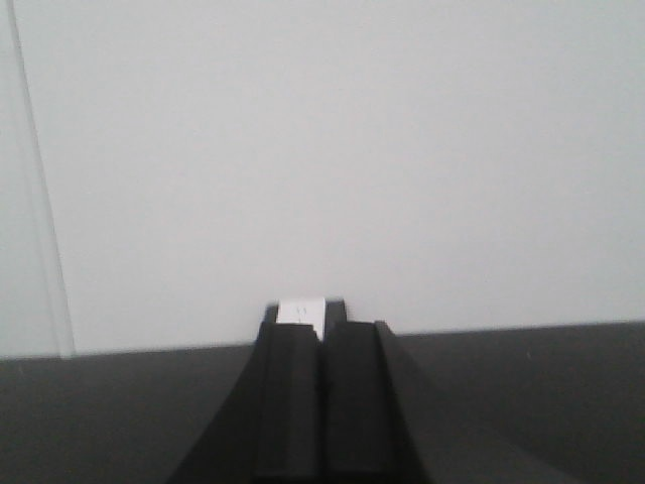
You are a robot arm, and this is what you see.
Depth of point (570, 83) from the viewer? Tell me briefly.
Along the camera's viewing axis, point (570, 83) is 30.9 inches out.
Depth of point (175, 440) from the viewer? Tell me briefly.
Along the camera's viewing axis, point (175, 440) is 21.9 inches out.
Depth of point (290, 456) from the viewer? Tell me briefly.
Along the camera's viewing axis, point (290, 456) is 2.9 inches out.
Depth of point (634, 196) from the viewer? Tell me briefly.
Along the camera's viewing axis, point (634, 196) is 31.2 inches out.
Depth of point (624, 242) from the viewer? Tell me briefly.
Along the camera's viewing axis, point (624, 242) is 31.7 inches out.
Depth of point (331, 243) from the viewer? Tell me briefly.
Along the camera's viewing axis, point (331, 243) is 34.9 inches out.
